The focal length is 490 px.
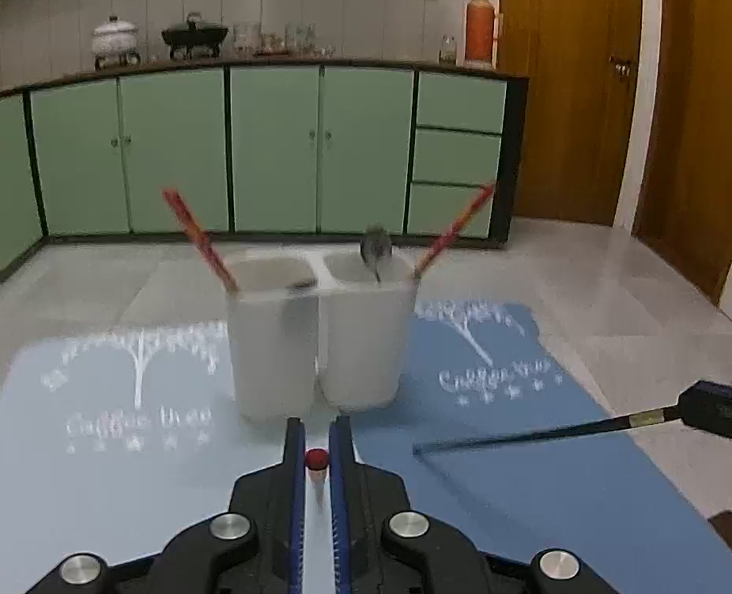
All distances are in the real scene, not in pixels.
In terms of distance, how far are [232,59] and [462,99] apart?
921 millimetres

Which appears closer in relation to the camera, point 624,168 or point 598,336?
point 598,336

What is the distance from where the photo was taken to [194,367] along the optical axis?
17.49 inches

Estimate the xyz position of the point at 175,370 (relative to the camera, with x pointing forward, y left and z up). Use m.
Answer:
(0.436, 0.181, -0.070)

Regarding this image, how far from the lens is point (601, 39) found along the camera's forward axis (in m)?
2.179

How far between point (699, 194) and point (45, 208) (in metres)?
3.307

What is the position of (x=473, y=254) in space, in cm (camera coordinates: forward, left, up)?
(208.5, -47.4, 18.4)

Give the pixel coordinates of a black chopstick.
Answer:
(537, 435)

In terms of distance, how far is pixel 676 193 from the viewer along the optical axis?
2338 mm

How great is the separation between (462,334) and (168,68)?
5.644 feet

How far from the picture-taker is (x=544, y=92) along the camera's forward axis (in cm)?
232.7

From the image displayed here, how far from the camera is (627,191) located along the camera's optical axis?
2.582 meters

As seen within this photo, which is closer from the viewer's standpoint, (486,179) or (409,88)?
(409,88)

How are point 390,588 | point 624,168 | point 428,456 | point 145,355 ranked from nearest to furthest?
point 390,588
point 428,456
point 145,355
point 624,168

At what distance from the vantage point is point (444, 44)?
179.2 cm

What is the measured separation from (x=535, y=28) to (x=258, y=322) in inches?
98.78

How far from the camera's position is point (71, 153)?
1776mm

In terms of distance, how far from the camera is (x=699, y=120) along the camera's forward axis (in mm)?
2044
